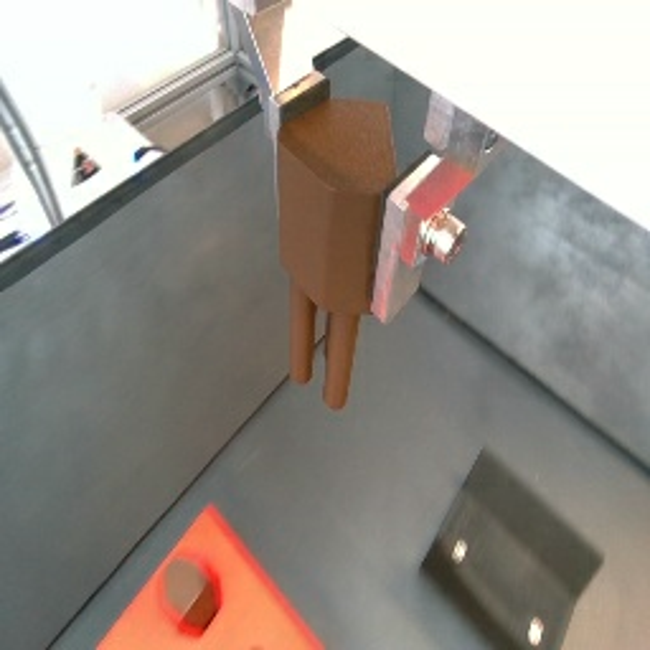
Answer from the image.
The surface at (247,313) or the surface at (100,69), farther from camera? The surface at (100,69).
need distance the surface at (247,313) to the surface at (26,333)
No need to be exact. 20cm.
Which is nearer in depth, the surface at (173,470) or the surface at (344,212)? The surface at (344,212).
